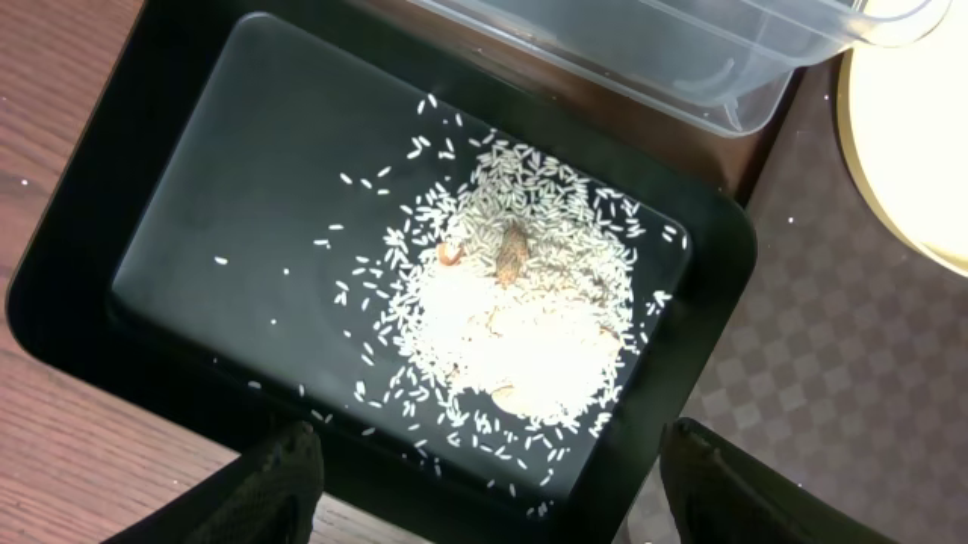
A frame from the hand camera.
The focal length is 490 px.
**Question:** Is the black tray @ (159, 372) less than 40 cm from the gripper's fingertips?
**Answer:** yes

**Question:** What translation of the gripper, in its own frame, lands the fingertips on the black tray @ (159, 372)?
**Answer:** left by 15.3 cm, down by 7.0 cm and forward by 11.4 cm

